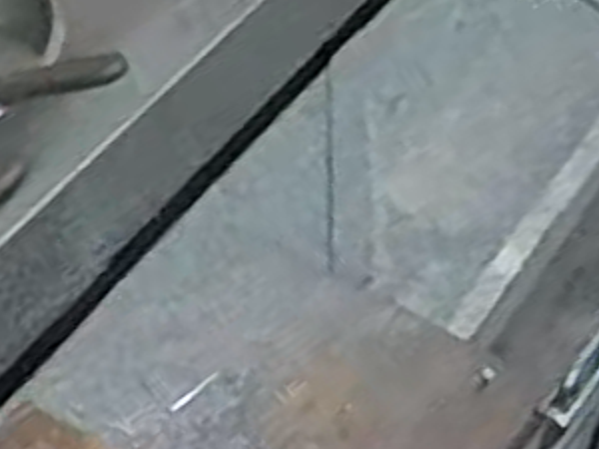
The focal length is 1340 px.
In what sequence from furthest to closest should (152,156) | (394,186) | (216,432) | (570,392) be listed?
1. (394,186)
2. (152,156)
3. (216,432)
4. (570,392)

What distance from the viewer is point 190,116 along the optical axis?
760 millimetres

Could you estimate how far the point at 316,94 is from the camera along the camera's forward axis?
0.95 m

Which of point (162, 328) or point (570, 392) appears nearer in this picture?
point (570, 392)

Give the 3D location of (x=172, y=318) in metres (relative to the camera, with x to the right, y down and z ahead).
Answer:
(-0.067, 0.049, 0.702)

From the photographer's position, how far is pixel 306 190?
34.30 inches

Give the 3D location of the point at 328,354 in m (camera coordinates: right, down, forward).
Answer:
(0.015, 0.066, 0.685)

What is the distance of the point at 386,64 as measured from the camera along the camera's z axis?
978 mm

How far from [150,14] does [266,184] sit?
0.15m

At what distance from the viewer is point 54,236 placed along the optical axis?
70.3 cm

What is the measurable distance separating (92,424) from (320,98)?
36.3cm

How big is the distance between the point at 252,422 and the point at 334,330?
0.08m

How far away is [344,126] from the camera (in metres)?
0.92

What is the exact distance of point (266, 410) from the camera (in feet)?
2.16

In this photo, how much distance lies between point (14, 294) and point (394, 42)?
0.41 metres

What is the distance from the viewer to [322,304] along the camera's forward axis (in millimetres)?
709

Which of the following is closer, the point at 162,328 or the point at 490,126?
the point at 162,328

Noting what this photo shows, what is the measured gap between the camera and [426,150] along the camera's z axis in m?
0.91

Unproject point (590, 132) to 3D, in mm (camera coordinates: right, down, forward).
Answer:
(189, -60, 882)

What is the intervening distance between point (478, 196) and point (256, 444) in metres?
0.30

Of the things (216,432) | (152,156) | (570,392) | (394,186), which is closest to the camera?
(570,392)

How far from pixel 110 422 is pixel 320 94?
1.202ft

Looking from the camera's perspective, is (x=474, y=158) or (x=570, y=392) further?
(x=474, y=158)
